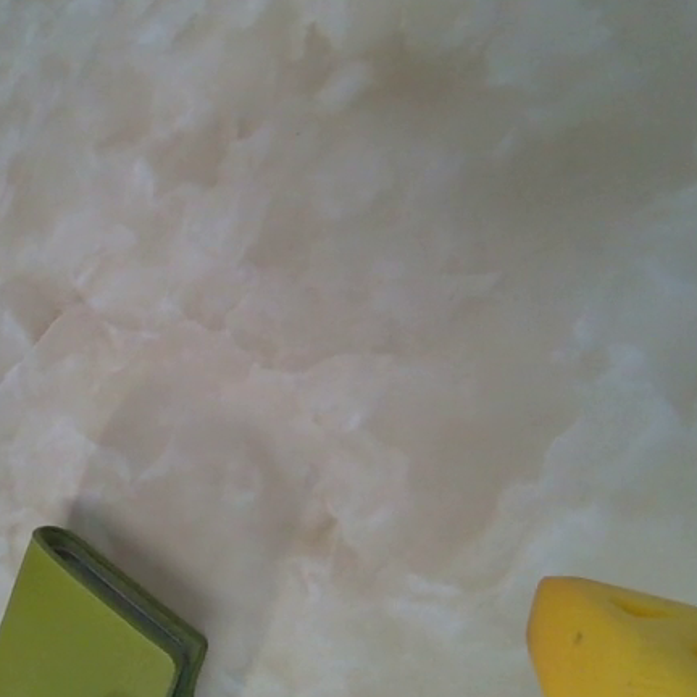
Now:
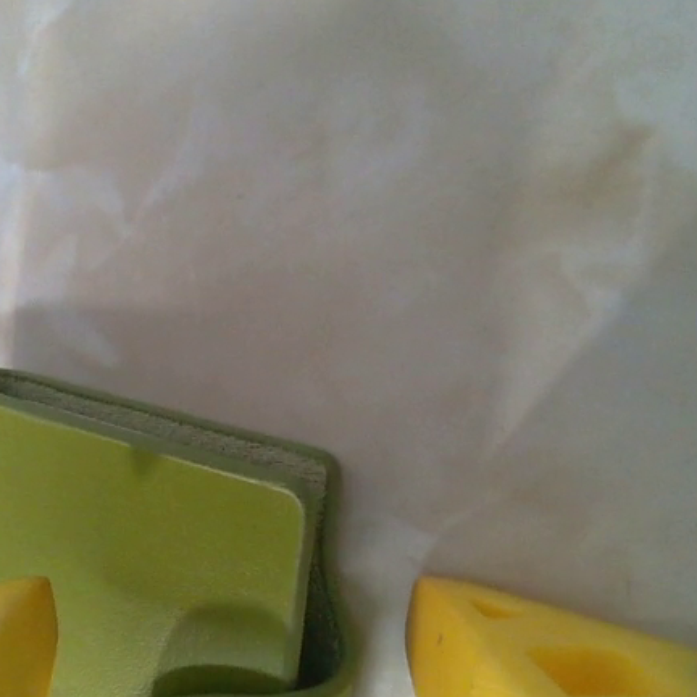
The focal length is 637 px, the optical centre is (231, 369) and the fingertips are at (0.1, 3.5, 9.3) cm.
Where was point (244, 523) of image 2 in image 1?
[148, 661]
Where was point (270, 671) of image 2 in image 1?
out of view
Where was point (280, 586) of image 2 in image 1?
out of view
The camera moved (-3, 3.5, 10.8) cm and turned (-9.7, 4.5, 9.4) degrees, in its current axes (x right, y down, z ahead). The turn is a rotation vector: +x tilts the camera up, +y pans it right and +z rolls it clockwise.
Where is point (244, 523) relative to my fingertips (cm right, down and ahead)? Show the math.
Match in image 1: (148, 661)
Lens distortion: small
Corrected for the turn = (148, 661) rotated by (9.7, -4.5, -9.4) degrees = (141, 554)
Disparity in x = 141 - 244 = -103 px
Pixels from centre = 141 - 231 = -90 px
Depth = (focal length * move right - pixels from centre * move ahead) / disparity = (637 * (-3) - (-90) * 10.8) / (-103) = (-1911 - (-972)) / (-103) = -939 / (-103) = 9.1 cm
Right of the camera = (x - centre x) * depth / focal length = (244 - 231) * 9.1 / 637 = 0.2 cm
Down from the camera = (y - centre y) * depth / focal length = (523 - 369) * 9.1 / 637 = 2.2 cm
From the fingertips = (right, down, depth) - fingertips = (0.2, 2.2, 9.1) - (0.1, 3.5, 9.3) = (0.1, -1.3, -0.2) cm
Would closing now pinch that exact spot? maybe
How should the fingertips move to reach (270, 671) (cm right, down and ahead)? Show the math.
Match in image 1: out of view, so can't triangulate
Depth ~ 8.8 cm
Right of the camera = (x - centre x) * depth / focal length = (270 - 231) * 8.8 / 637 = 0.5 cm
Down from the camera = (y - centre y) * depth / focal length = (671 - 369) * 8.8 / 637 = 4.2 cm
From the fingertips = (right, down, depth) - fingertips = (0.5, 4.2, 8.8) - (0.1, 3.5, 9.3) = (0.4, 0.7, -0.5) cm
Would closing now pinch that exact spot? yes
